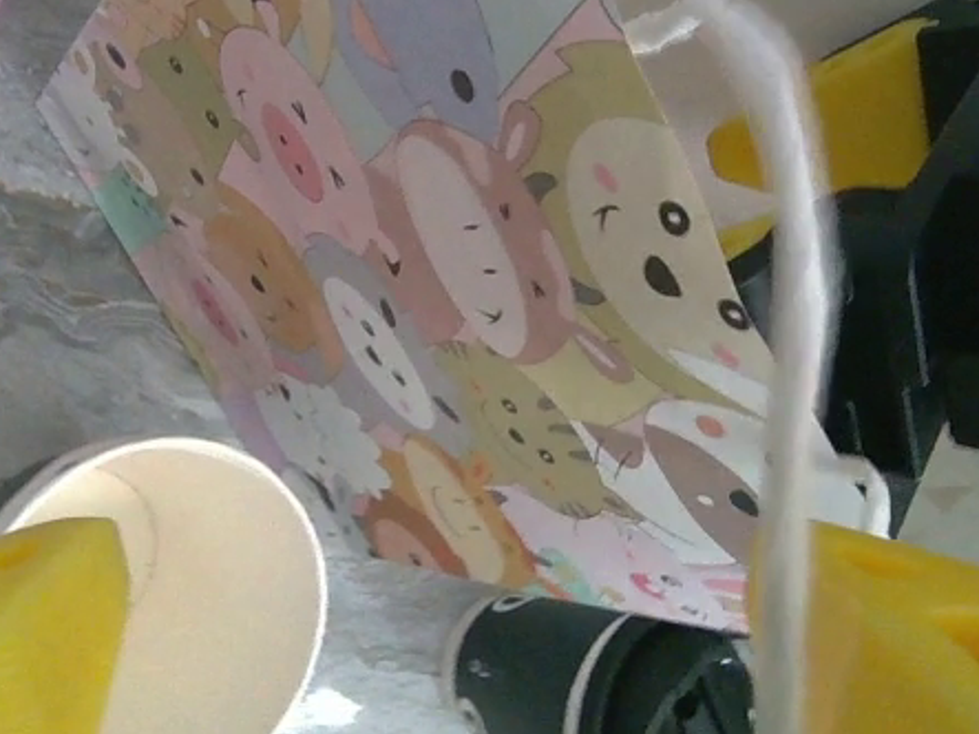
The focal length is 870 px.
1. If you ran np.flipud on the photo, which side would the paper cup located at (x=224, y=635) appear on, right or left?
left
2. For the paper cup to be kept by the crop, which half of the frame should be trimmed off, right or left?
right
